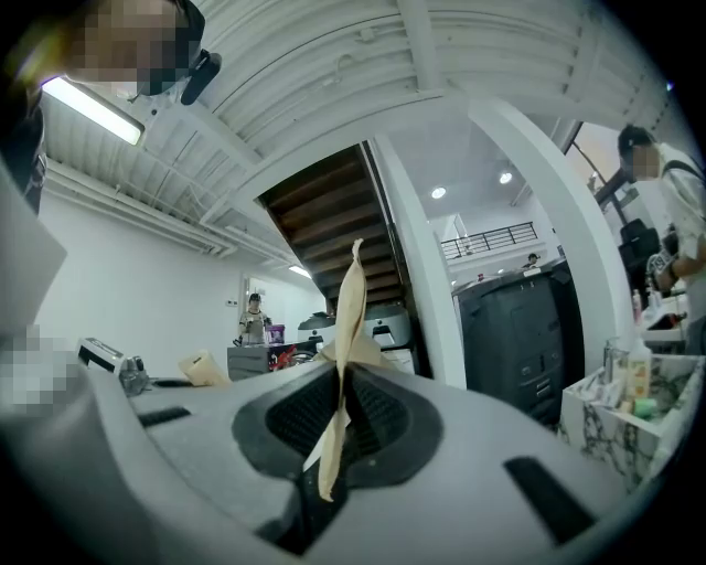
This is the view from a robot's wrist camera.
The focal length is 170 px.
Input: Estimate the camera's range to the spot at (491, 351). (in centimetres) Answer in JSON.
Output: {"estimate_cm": 65.4}
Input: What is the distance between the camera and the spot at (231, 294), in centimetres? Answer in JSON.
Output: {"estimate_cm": 243.4}
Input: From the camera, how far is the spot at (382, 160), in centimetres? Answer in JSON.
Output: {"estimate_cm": 123.6}
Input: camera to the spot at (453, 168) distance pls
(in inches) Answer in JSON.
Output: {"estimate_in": 153.0}
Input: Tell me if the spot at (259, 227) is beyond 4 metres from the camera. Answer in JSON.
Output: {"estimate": false}
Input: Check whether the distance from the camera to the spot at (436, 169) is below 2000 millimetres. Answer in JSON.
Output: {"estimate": false}
